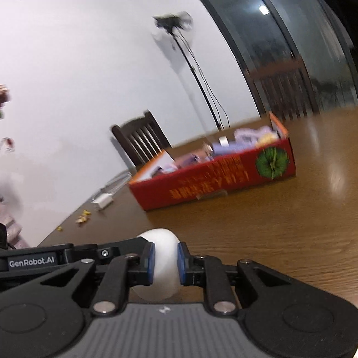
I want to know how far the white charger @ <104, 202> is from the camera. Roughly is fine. About 604mm.
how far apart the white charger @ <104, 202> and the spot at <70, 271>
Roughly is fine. About 560mm.
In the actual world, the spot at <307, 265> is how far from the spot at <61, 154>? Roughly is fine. About 887mm.
